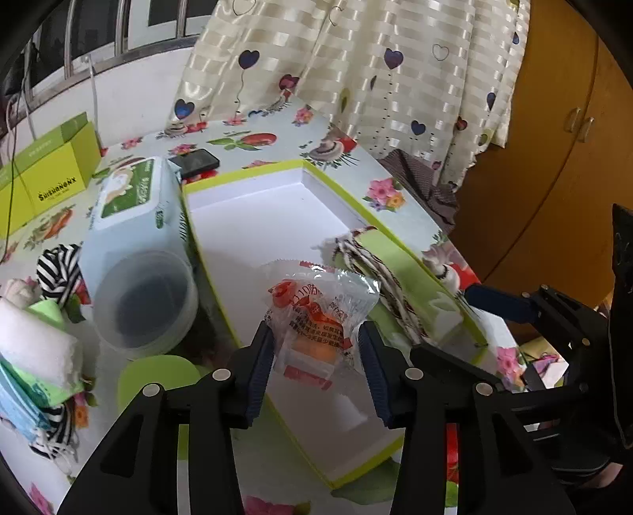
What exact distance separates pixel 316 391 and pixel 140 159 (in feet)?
1.50

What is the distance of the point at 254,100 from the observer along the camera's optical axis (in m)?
0.44

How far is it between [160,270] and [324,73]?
555 millimetres

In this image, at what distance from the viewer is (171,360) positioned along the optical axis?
9.1cm

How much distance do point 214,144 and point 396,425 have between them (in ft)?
1.50

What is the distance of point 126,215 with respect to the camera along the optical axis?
0.14 metres

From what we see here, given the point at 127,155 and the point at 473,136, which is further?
the point at 473,136

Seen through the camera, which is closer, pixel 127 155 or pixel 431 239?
pixel 431 239

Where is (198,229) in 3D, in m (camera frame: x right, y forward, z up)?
(-0.116, 0.222, 0.036)

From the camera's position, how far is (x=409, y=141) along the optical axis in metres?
0.65

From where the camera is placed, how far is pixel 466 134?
0.59 metres

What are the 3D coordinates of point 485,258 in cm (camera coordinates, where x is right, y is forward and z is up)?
(66.9, 78.5, 2.8)

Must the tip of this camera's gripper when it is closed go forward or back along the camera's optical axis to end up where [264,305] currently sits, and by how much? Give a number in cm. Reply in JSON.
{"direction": "forward", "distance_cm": 5.2}

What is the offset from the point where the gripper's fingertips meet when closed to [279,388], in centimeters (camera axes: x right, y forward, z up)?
(-2.3, 1.3, -4.5)

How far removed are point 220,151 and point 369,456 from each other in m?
0.43

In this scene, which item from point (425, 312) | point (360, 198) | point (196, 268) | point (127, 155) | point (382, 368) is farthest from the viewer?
point (127, 155)

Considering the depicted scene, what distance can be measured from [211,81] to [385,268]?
48.8 centimetres

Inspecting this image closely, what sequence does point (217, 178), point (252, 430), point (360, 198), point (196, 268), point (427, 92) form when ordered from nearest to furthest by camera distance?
point (252, 430) < point (196, 268) < point (217, 178) < point (360, 198) < point (427, 92)

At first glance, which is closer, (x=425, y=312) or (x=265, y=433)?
(x=265, y=433)

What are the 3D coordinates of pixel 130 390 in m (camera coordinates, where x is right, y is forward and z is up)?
(-0.084, 0.076, -0.057)

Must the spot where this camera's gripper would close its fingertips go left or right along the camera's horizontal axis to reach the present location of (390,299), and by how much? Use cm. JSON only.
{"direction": "right", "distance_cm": 5.2}

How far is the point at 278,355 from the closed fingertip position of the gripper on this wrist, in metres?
0.03

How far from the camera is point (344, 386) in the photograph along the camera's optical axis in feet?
0.49

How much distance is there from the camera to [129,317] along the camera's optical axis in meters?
0.10

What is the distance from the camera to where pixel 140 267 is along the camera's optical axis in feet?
0.39

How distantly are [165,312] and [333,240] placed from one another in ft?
0.56

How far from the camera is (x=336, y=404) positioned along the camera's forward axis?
14.1cm
